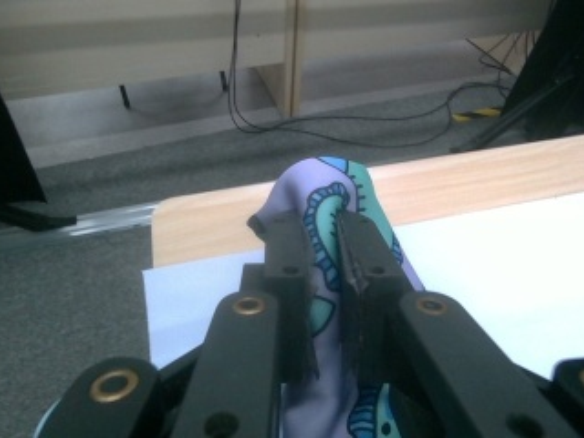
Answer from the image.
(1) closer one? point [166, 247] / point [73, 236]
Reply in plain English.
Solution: Of point [166, 247] and point [73, 236], the one in front from the camera's view is point [166, 247].
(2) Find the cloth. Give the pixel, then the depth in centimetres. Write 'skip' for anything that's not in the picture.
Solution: [322, 196], 12 cm
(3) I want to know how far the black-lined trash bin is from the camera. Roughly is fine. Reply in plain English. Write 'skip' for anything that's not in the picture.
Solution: skip
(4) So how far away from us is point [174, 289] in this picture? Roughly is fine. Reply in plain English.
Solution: Point [174, 289] sits 31 cm from the camera.
